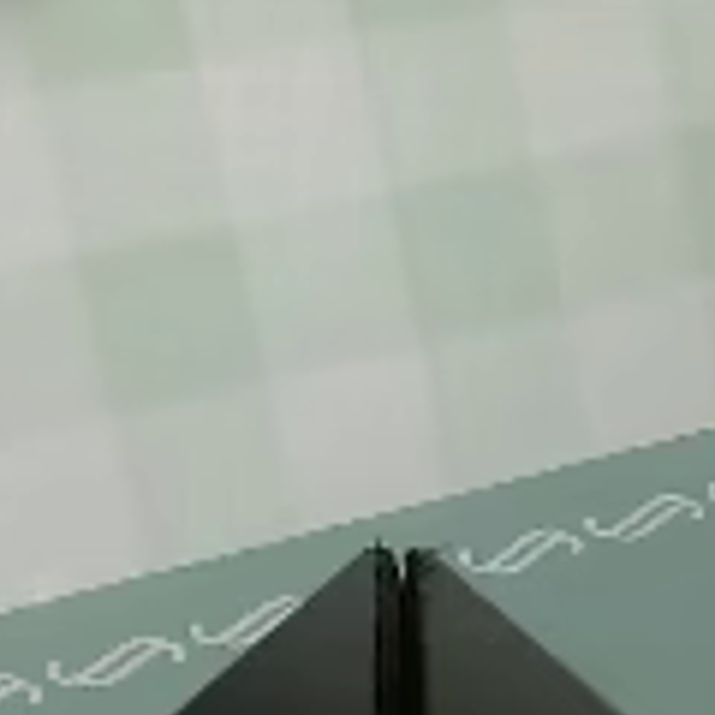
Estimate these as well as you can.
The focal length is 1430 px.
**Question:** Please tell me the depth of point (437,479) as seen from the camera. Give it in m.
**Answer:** about 0.358 m

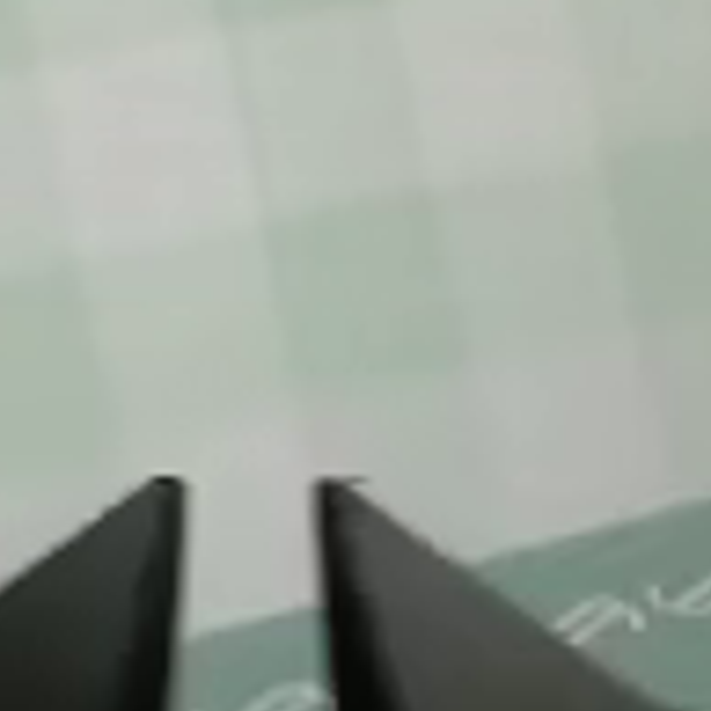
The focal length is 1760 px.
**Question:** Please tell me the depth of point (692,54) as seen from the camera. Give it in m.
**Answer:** about 0.392 m

